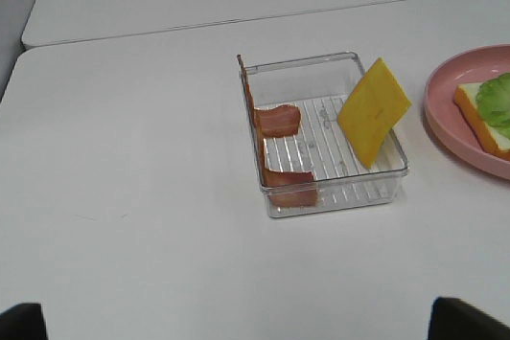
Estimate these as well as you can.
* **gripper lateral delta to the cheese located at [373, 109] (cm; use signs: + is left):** -14
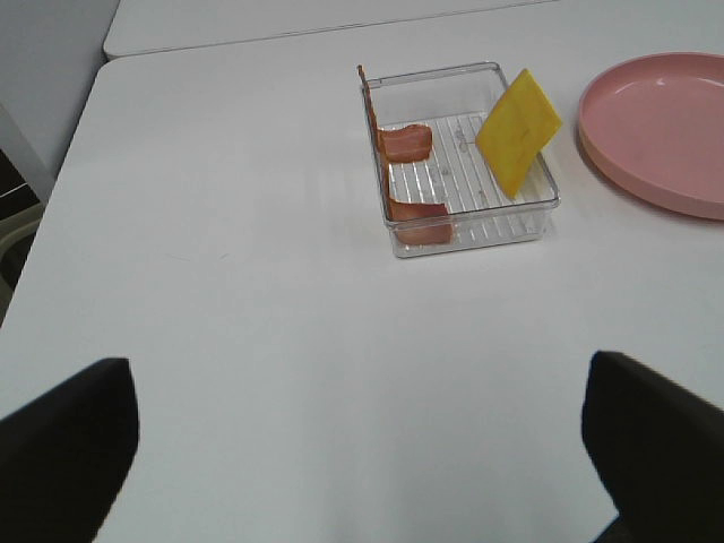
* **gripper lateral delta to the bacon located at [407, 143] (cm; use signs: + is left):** -5
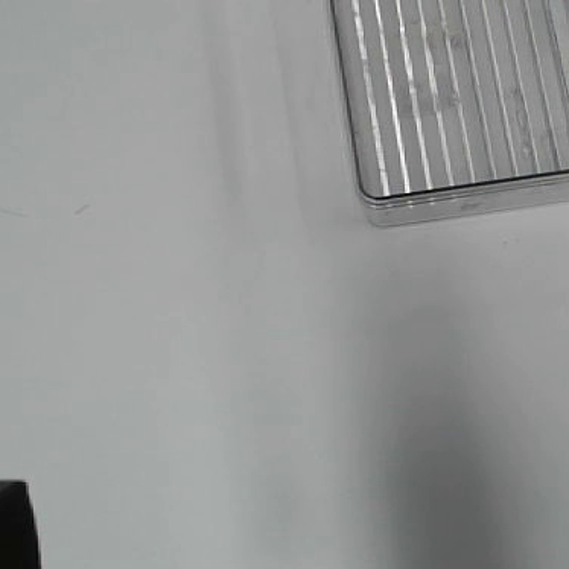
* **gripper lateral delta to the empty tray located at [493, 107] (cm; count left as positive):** -9
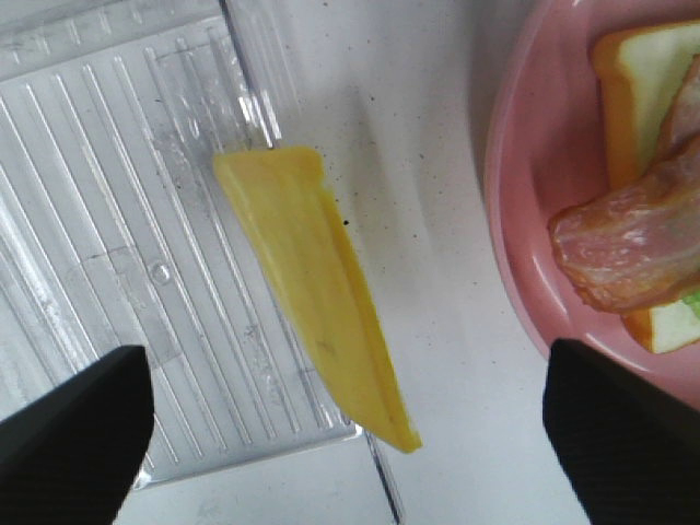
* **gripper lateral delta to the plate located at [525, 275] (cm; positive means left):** -6
